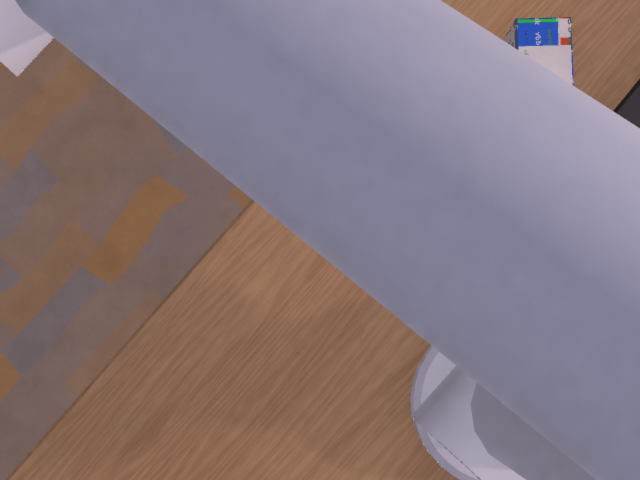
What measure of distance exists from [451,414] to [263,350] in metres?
0.17

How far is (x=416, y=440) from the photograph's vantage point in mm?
844

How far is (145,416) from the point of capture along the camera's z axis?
0.85m

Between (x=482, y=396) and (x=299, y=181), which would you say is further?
(x=482, y=396)

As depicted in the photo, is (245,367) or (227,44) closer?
(227,44)

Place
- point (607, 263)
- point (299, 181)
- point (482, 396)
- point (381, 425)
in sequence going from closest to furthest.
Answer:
point (607, 263)
point (299, 181)
point (482, 396)
point (381, 425)

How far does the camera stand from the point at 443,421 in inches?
28.12

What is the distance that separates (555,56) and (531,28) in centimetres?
1.9

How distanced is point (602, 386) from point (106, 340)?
5.030 ft

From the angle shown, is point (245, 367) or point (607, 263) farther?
point (245, 367)

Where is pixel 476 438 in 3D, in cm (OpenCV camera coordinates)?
(7.4, 9.4, 70.4)

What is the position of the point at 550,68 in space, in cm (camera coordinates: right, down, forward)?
(11.8, -8.8, 76.8)

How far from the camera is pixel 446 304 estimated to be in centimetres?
26.3

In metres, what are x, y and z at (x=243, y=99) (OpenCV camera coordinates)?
(-0.015, -0.027, 0.288)

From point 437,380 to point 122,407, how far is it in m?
0.18

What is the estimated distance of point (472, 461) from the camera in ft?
2.31

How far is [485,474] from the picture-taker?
703 mm

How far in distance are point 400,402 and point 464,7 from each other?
23.0 cm

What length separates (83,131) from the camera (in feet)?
5.78

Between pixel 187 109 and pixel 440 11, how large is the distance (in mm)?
55

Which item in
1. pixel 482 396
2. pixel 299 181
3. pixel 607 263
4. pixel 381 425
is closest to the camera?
pixel 607 263

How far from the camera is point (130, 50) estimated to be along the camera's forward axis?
310 millimetres

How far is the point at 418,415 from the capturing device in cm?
73.1
